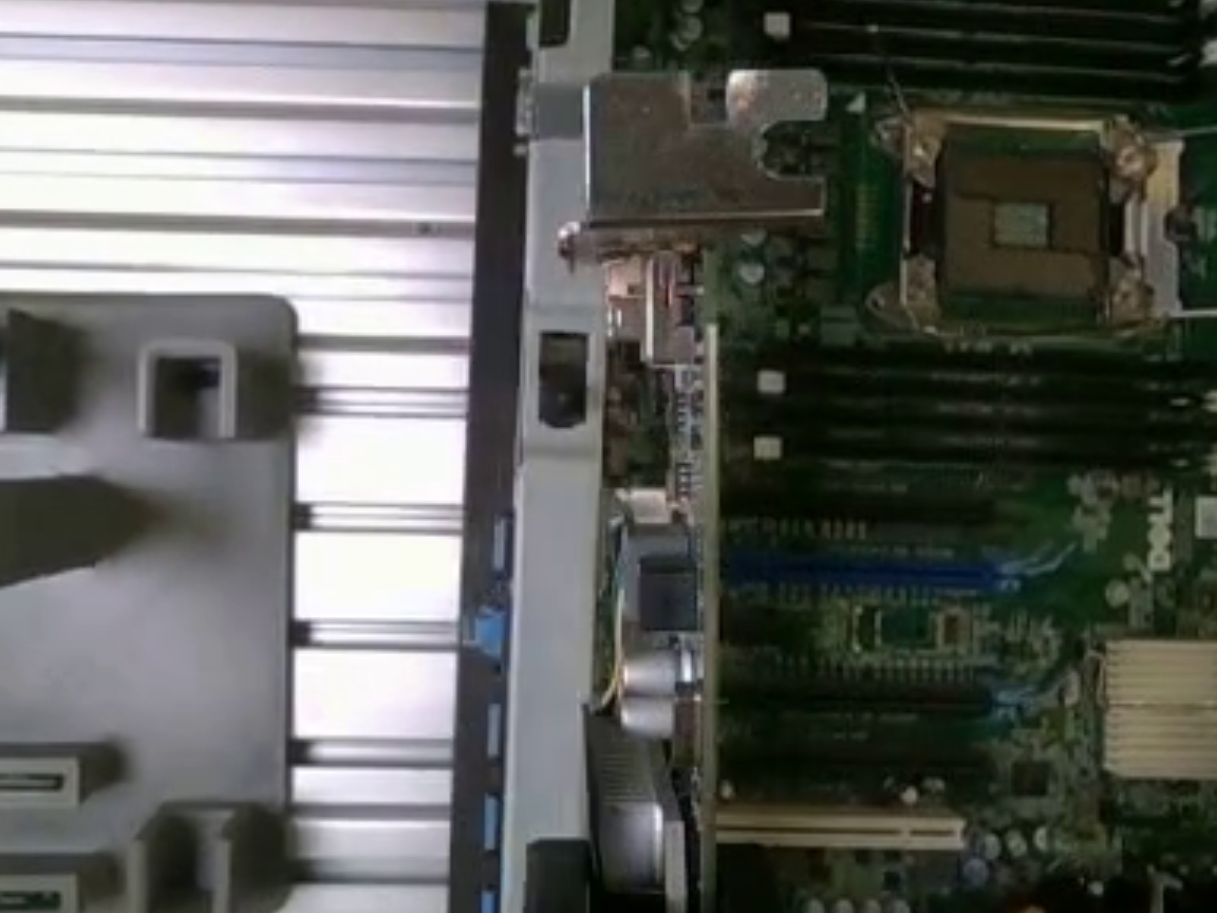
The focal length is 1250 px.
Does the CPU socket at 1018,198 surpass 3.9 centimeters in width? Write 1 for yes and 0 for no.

1

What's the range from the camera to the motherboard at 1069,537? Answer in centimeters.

about 41.3 centimeters

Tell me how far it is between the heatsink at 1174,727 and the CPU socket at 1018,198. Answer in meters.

about 0.181 meters

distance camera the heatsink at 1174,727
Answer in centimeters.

about 40.3 centimeters

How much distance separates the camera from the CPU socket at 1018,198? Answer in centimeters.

about 41.6 centimeters

